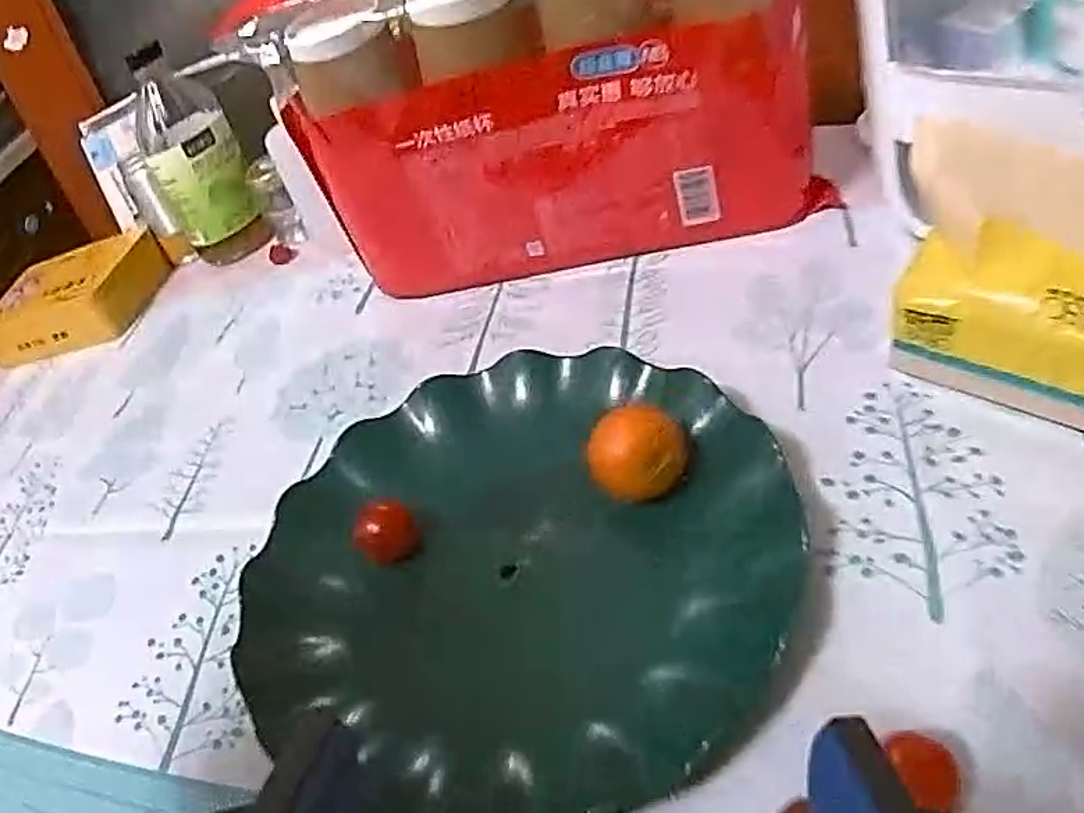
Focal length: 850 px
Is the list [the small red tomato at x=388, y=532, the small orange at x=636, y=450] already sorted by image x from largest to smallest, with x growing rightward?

no

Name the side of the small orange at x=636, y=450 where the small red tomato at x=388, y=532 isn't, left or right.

right

